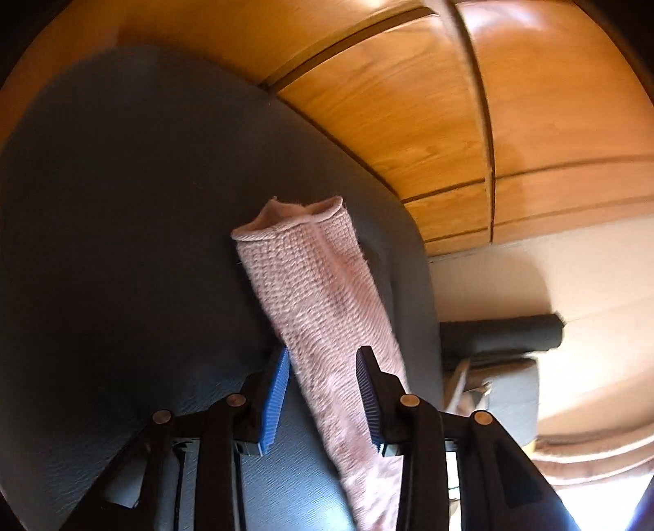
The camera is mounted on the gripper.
lens-to-pixel <325, 87> distance	20.7 cm
pixel <196, 262> camera range	11.4 cm
pixel <408, 184> depth (from camera)	42.7 cm
pixel <152, 308> depth value	9.2 cm
depth order pixel <179, 218> vs pixel <218, 457> - farther	pixel <179, 218>
